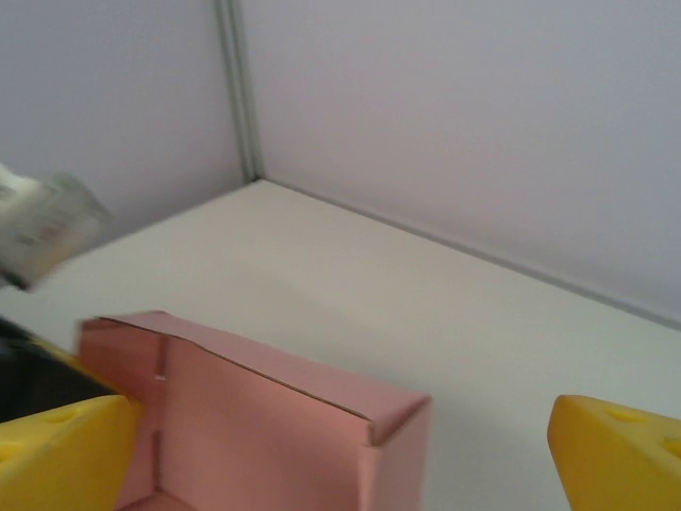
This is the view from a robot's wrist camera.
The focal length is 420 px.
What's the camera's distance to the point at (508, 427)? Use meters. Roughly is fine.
0.35 m
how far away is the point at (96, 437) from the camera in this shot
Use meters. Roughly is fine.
0.08 m
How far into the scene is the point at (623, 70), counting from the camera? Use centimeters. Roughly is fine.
40 cm
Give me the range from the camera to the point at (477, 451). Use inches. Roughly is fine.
13 in
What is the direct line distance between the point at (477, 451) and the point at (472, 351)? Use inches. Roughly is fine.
4 in
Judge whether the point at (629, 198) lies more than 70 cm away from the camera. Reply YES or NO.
NO
